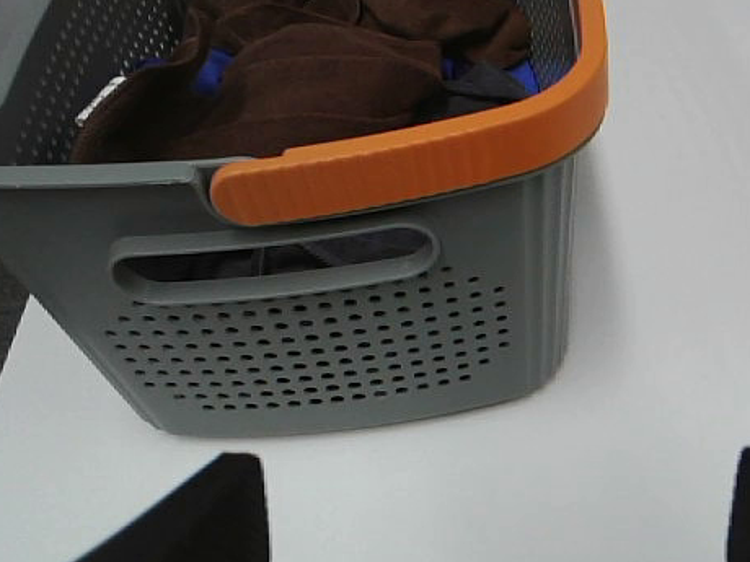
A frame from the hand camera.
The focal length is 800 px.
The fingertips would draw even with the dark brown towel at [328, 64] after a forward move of 32.4 cm.
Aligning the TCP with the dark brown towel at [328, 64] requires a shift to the left.
